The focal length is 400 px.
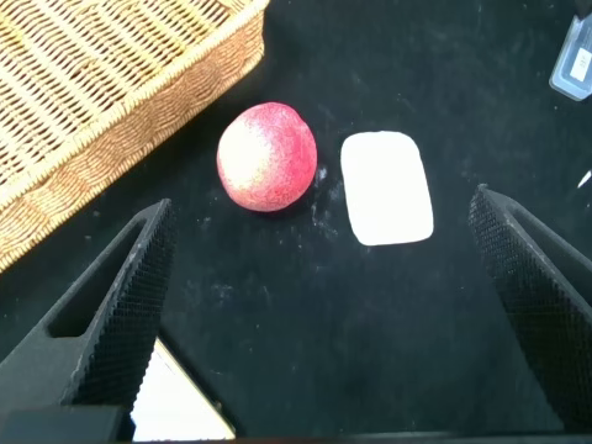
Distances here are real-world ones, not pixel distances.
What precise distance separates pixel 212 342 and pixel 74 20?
27.2 centimetres

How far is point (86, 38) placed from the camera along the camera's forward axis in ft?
1.007

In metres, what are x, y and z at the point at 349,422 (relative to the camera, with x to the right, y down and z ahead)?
(0.037, 0.137, 0.272)

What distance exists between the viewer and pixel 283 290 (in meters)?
0.288

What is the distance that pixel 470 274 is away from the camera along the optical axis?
1.019ft

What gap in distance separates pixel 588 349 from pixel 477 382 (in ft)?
0.817

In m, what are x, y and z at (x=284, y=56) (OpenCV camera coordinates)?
(-0.010, -0.140, 0.335)

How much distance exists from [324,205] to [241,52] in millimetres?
129

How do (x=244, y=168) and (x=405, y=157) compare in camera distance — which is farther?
(x=405, y=157)

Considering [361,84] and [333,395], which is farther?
[361,84]

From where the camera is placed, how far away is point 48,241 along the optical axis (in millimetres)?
275

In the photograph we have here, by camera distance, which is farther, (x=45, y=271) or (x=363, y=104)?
(x=363, y=104)

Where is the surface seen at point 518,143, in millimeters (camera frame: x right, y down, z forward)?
(193, -68, 345)

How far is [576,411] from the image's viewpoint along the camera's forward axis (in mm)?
78

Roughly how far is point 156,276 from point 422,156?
272 mm

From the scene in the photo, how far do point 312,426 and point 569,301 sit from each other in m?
0.230

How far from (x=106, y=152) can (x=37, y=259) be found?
9.2cm

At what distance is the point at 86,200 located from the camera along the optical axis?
28.1 cm

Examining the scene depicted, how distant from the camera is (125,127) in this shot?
0.817 feet

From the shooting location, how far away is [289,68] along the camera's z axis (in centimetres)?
33.3

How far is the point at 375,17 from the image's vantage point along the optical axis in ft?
1.163
